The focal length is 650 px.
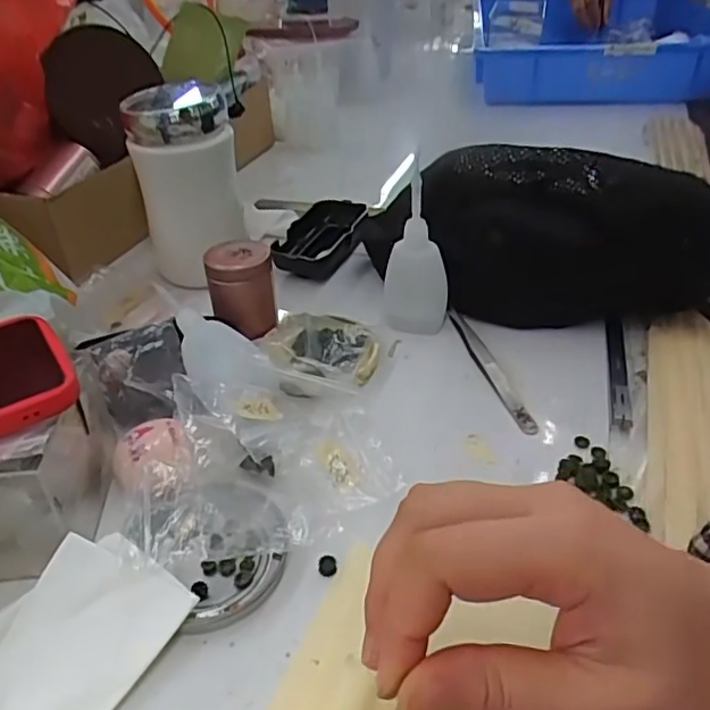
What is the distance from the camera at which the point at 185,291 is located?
0.523m

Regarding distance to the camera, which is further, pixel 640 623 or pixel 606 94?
pixel 606 94

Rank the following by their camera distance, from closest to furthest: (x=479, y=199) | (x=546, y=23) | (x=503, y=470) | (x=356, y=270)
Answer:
1. (x=503, y=470)
2. (x=479, y=199)
3. (x=356, y=270)
4. (x=546, y=23)

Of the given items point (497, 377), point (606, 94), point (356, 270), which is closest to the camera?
point (497, 377)

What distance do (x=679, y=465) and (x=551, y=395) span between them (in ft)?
0.269

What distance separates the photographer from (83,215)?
506mm

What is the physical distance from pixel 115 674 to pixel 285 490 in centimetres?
11.4

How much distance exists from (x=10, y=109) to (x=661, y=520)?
51.1cm

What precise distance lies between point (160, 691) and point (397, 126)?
0.925 m

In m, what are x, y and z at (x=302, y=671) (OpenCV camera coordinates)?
(-0.022, 0.131, 0.268)

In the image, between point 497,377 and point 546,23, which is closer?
point 497,377

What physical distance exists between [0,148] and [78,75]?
0.129 meters

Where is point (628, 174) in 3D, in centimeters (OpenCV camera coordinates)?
(17.6, -11.6, 41.5)

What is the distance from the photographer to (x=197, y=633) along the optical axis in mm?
283

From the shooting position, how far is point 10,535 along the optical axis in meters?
0.292

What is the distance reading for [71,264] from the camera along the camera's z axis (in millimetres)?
523

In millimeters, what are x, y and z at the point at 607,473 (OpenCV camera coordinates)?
(134, 63, 343)

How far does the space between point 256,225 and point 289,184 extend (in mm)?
142

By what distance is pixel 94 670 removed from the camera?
26.4 centimetres

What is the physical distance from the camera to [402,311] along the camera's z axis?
45.7 centimetres

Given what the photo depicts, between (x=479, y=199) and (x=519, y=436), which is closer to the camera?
(x=519, y=436)

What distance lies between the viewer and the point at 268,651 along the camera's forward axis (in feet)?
0.907

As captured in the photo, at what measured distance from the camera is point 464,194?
46.4 centimetres
